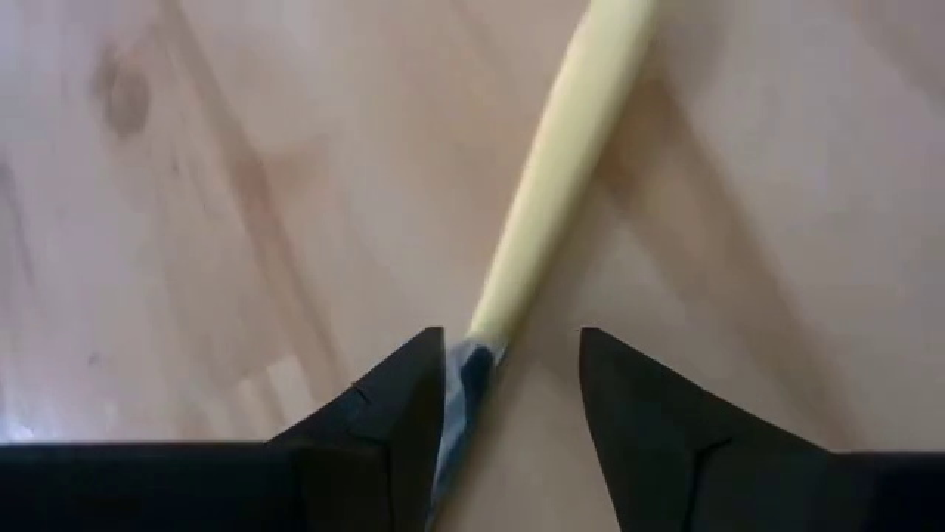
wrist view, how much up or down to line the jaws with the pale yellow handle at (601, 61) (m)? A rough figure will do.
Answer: 0.06 meters up
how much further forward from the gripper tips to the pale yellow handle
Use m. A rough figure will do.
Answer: 0.04 meters
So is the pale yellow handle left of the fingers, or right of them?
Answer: right
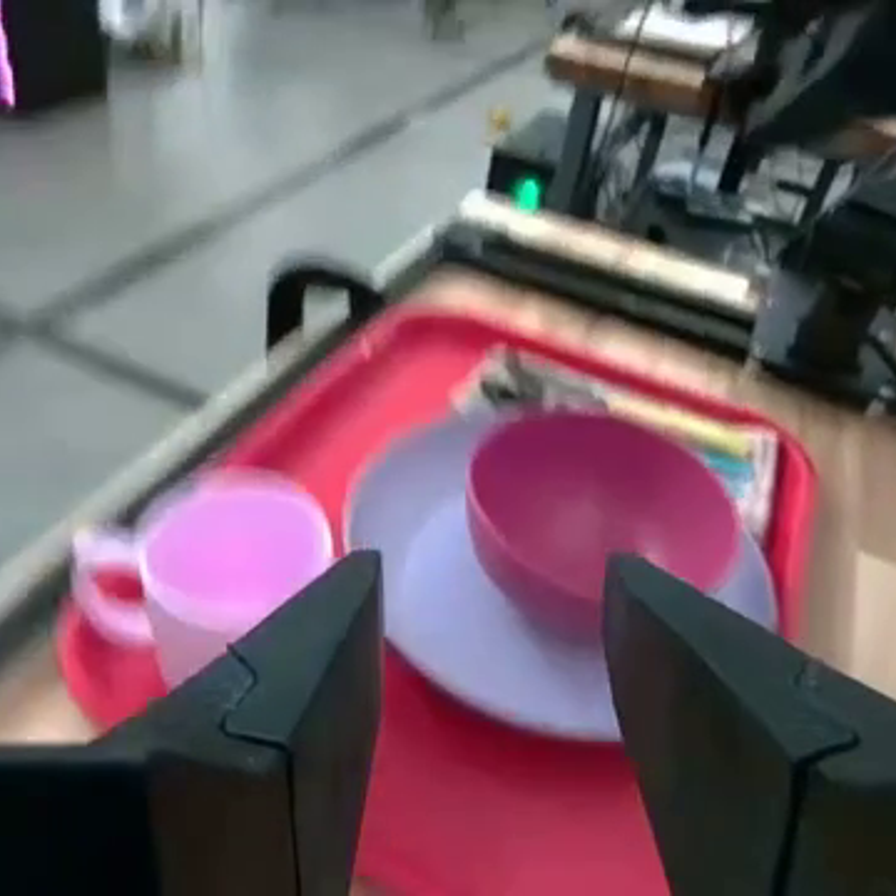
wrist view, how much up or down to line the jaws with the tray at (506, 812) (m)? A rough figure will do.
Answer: 0.23 meters down
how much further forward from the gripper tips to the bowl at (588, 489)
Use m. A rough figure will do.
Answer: 0.36 meters
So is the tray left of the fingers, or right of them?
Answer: right
